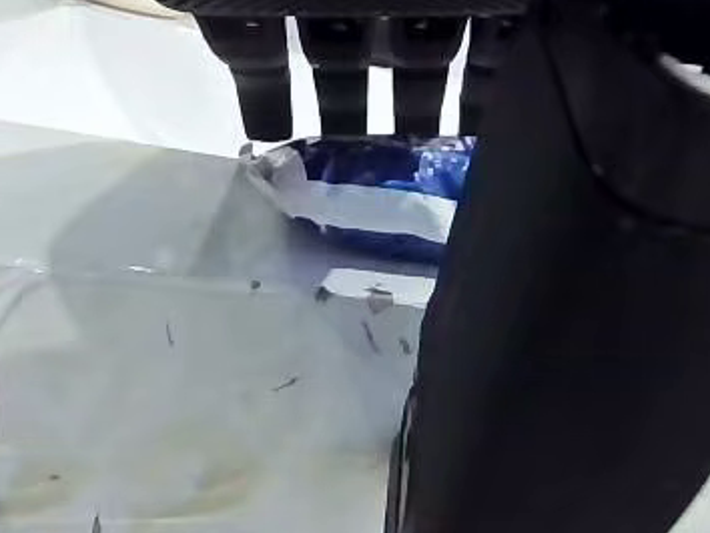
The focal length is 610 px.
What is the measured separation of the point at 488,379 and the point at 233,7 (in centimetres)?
5.7

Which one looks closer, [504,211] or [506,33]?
[504,211]

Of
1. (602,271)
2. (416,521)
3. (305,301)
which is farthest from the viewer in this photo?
(305,301)

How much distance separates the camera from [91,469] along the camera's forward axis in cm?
13.7

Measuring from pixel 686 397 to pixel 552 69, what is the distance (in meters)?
0.036

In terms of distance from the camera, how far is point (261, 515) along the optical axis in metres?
0.149

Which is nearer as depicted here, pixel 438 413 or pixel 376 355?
pixel 438 413

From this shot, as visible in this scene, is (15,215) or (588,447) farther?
(15,215)

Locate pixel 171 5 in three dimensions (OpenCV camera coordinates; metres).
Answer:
(-0.024, -0.035, 0.084)

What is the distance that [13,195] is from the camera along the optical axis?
14.6 cm

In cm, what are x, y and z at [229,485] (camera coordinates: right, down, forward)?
(-2.6, 4.7, 14.4)

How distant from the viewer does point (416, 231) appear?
0.123m

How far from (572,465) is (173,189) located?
119 millimetres

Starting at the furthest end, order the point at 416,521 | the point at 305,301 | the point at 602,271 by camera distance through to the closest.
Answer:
the point at 305,301
the point at 416,521
the point at 602,271

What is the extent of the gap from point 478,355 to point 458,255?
0.45 inches

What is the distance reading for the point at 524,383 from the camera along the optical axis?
0.206ft

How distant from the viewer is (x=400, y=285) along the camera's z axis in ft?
0.434

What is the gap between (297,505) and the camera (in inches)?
5.86

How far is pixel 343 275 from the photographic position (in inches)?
5.25

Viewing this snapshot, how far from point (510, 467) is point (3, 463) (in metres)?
0.108

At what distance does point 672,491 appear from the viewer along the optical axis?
69 mm

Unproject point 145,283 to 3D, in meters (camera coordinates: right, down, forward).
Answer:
(-0.039, 0.003, 0.124)

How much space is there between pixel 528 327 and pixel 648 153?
0.021 m
